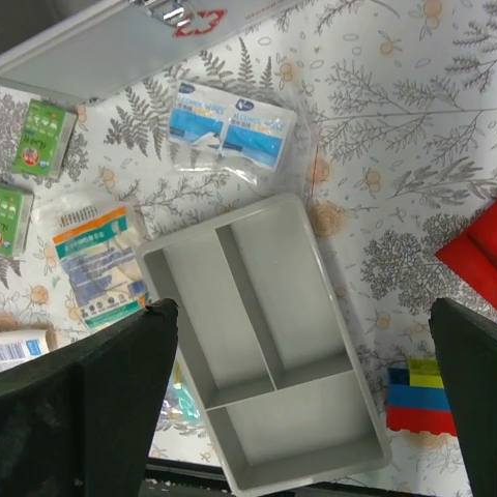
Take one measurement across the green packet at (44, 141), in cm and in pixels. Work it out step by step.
True size ~ 3.8 cm
Endpoints: (21, 135), (66, 148)
Apparent size = sqrt((66 - 21)**2 + (148 - 135)**2) = 47 px
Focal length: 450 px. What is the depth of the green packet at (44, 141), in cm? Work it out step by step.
Distance = focal length * true size / apparent size = 450 * 3.8 / 47 = 36.4 cm
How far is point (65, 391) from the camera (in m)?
0.08
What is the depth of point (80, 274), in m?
0.40
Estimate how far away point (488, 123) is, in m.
0.34
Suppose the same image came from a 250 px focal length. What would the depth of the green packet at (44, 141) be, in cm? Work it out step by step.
Distance = focal length * true size / apparent size = 250 * 3.8 / 47 = 20.2 cm
